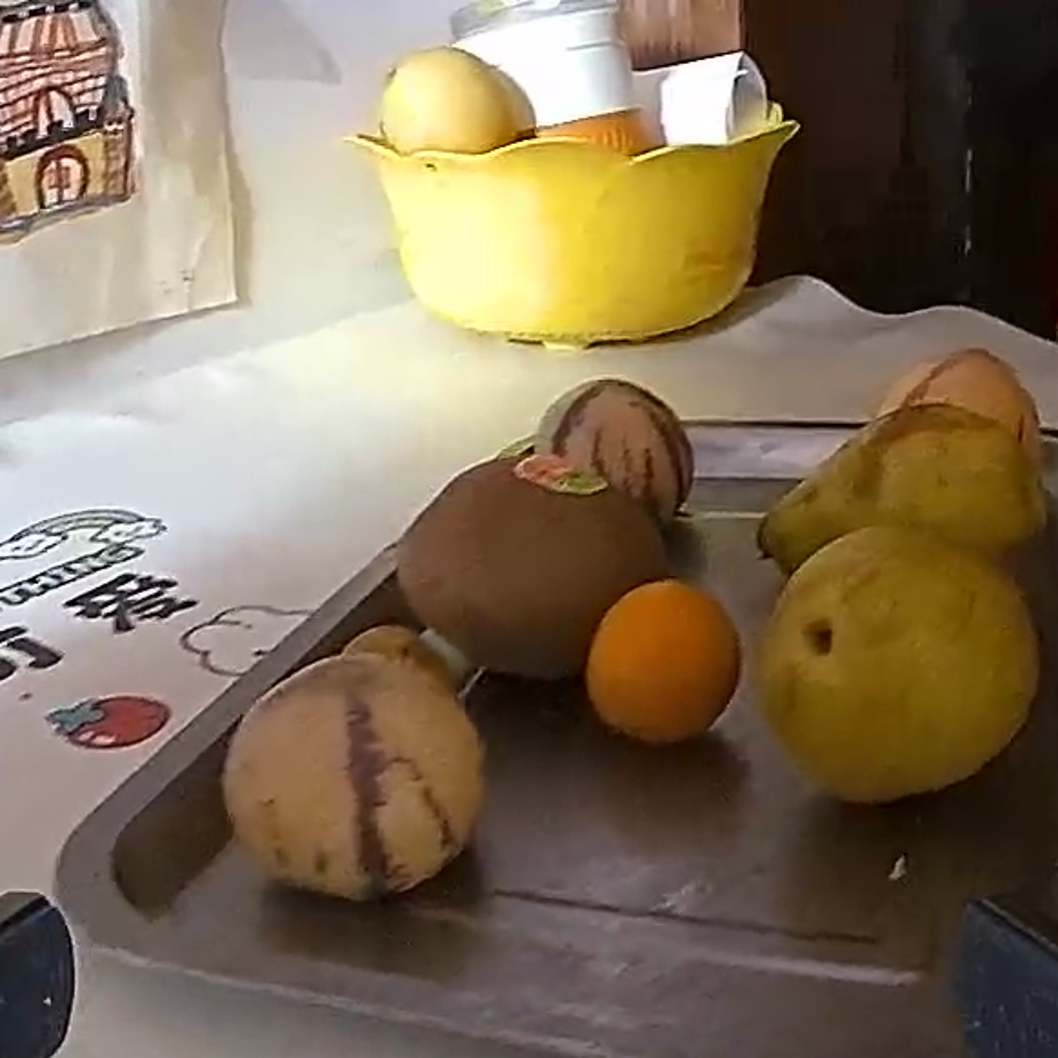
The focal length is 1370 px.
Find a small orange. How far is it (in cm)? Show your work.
Location: (664, 664)
Edges: (635, 742), (694, 584)
Apparent span = √((694 - 635)² + (742 - 584)²) = 169 px
True span ≈ 3.6 cm
Depth = focal length × true span / apparent span = 1370 × 3.6 / 169 = 29.2 cm
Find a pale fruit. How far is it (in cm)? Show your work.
Location: (451, 104)
Edges: (381, 98), (528, 103)
Apparent span = √((528 - 381)² + (103 - 98)²) = 147 px
True span ≈ 6.3 cm
Depth = focal length × true span / apparent span = 1370 × 6.3 / 147 = 58.7 cm
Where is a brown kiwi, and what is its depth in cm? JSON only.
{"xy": [533, 573], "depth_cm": 30.9}
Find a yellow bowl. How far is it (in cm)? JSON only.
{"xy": [578, 237], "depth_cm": 56.3}
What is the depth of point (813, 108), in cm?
73.7
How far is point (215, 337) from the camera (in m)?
0.632
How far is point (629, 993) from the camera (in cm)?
21.7
